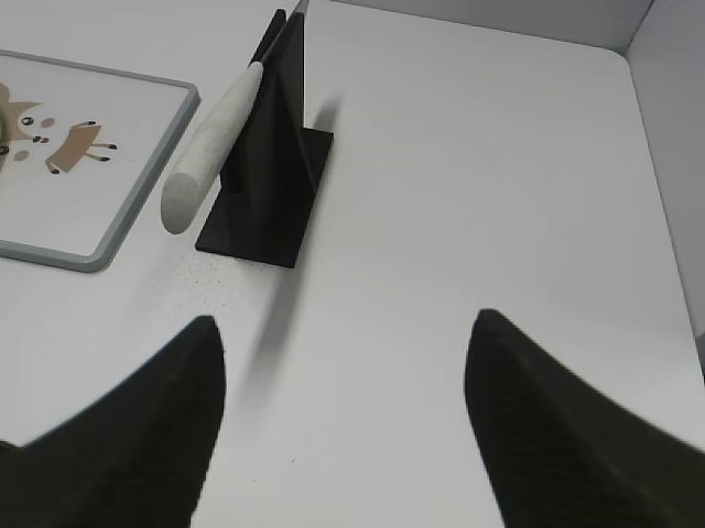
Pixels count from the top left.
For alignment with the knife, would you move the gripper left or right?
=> left
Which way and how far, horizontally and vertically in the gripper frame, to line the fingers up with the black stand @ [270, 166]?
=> left 2.1 inches and down 1.5 inches
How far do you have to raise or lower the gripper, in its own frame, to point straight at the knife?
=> up 0.3 inches
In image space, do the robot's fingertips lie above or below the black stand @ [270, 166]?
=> below
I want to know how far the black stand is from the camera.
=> 15.6 inches
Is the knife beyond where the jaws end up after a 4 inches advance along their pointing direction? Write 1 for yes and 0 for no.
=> 1
